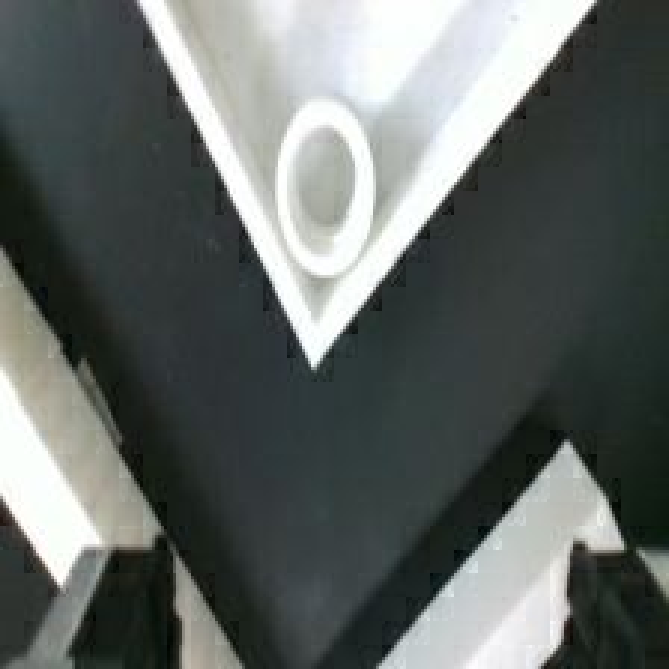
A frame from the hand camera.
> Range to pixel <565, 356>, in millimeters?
Depth: 198 mm.
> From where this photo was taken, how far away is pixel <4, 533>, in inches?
Its depth is about 7.9 in.
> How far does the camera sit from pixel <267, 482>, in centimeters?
About 20.1 cm.
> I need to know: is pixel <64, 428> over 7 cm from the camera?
yes
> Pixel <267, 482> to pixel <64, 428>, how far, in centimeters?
About 7.7 cm apart.
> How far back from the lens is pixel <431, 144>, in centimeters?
Estimated at 18.0 cm.
